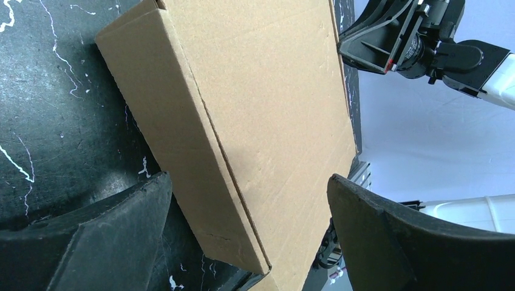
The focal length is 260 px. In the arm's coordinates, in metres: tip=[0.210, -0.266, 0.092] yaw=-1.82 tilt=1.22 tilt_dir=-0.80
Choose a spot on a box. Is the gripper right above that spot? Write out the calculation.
Box: at (224, 66)
Spot straight below the gripper: (235, 178)
Error right in the picture ≈ -0.011 m
Error up in the picture ≈ 0.063 m
Picture right, in the arm's axes = (cos(yaw), sin(yaw)) = (cos(-1.82), sin(-1.82)) = (-0.247, -0.969)
Picture up, in the arm's axes = (-sin(yaw), cos(yaw)) = (0.969, -0.247)
Move = error right × picture right + error up × picture up = -0.011 × (-0.247, -0.969) + 0.063 × (0.969, -0.247) = (0.064, -0.005) m
New position = tip + move = (0.210, -0.266) + (0.064, -0.005) = (0.274, -0.271) m
Length of the move = √(0.064² + (-0.005)²) = 0.064 m
Lined up (within 0.02 m)? 0.064 ≥ 0.02, so no
